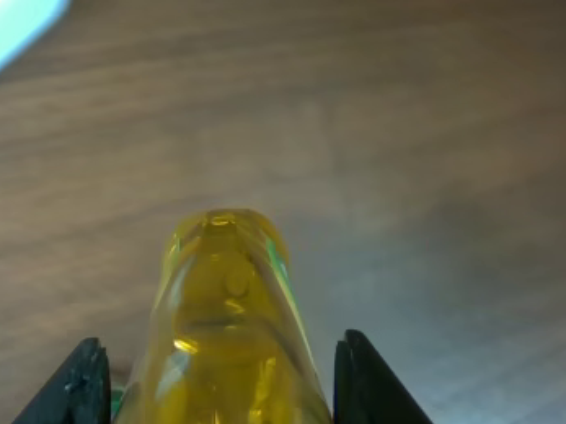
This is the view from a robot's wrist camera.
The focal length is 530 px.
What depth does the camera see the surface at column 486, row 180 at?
Around 0.428 m
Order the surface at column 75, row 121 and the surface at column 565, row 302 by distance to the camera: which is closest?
The surface at column 75, row 121
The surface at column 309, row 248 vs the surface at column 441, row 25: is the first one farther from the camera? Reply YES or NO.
NO
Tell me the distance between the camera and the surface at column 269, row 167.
Around 0.359 m
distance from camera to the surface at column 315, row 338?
Around 0.353 m
